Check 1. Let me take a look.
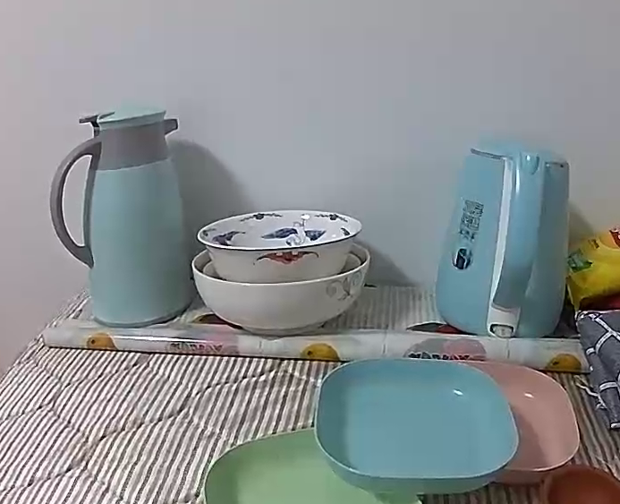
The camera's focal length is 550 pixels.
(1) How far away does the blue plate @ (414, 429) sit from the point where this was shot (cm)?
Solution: 38.8
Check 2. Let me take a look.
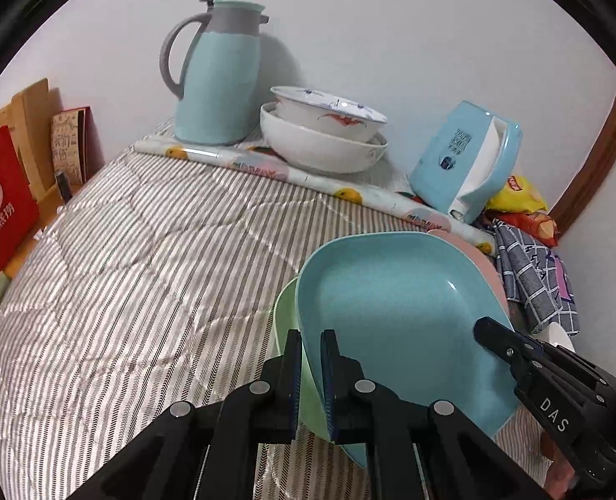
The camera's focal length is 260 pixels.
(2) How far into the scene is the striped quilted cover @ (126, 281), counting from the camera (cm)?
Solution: 18.6
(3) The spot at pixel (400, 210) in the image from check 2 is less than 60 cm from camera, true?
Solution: yes
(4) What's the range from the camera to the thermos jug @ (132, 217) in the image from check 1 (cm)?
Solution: 58.8
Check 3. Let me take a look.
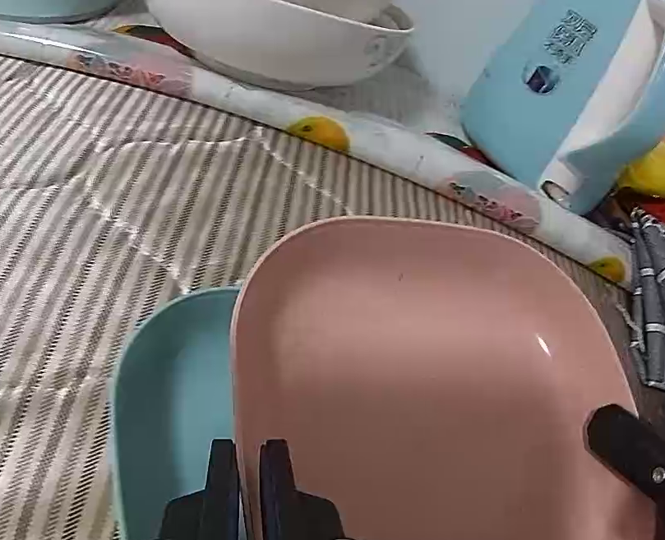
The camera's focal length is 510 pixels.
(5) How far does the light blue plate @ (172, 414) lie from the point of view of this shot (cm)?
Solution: 15.1
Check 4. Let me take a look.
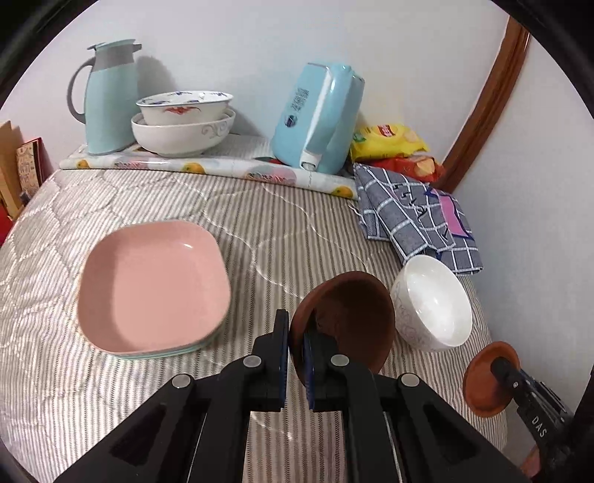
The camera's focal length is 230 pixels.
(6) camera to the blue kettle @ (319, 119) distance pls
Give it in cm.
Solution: 26.7
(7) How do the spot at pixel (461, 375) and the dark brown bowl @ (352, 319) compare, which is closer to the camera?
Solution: dark brown bowl @ (352, 319)
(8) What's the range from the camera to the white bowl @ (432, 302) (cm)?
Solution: 25.8
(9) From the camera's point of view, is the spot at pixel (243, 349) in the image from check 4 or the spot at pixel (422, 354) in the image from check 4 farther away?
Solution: spot at pixel (422, 354) in the image from check 4
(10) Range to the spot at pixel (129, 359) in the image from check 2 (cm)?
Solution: 14.5
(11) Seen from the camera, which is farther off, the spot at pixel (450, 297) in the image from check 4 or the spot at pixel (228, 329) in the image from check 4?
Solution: spot at pixel (450, 297) in the image from check 4
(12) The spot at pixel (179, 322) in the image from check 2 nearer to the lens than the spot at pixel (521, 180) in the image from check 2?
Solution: yes
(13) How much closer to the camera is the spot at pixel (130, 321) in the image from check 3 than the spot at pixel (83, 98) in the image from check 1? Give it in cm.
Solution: 49.4
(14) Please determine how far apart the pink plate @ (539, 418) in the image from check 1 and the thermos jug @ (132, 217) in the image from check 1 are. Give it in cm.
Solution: 46.5
